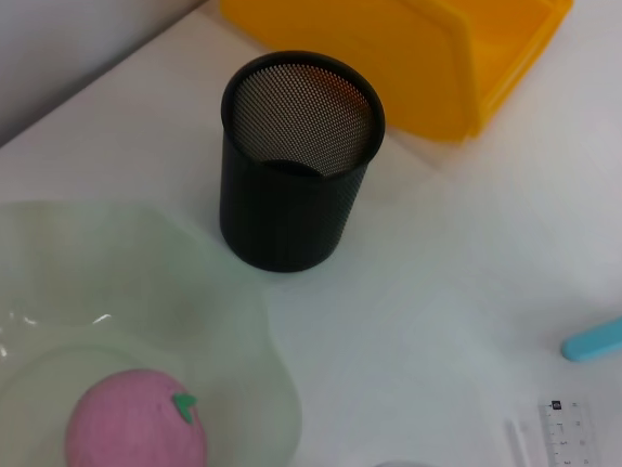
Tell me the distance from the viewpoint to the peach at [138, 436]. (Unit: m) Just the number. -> 0.289
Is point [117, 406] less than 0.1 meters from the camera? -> No.
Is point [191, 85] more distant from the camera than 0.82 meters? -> No.
